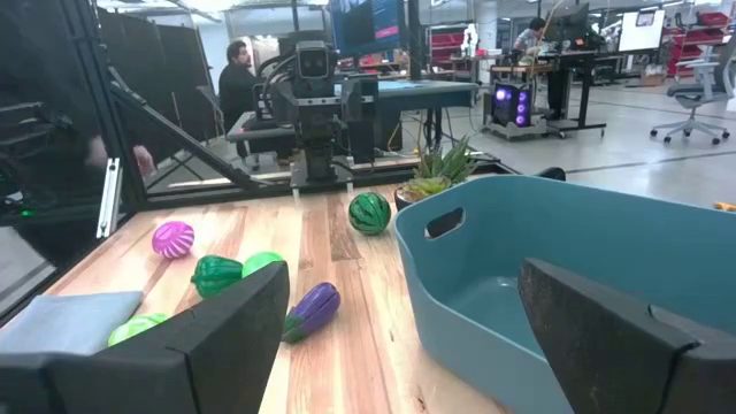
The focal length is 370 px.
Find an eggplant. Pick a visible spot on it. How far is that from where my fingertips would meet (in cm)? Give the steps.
Where the fingertips would meet: pixel (405, 273), depth ≈ 10.9 cm
Eggplant: pixel (313, 312), depth ≈ 35.5 cm
Ahead = object depth - fingertip depth = 35.5 - 10.9 = 24.6 cm
Right of the fingertips ≈ -6.3 cm
Down from the fingertips ≈ 7.9 cm
Total distance = sqrt(ahead^2 + right^2 + down^2) = sqrt(24.6^2 + (-6.3)^2 + 7.9^2) = 26.6 cm
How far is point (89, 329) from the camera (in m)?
0.368
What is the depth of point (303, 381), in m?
0.309
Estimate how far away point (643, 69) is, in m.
5.224
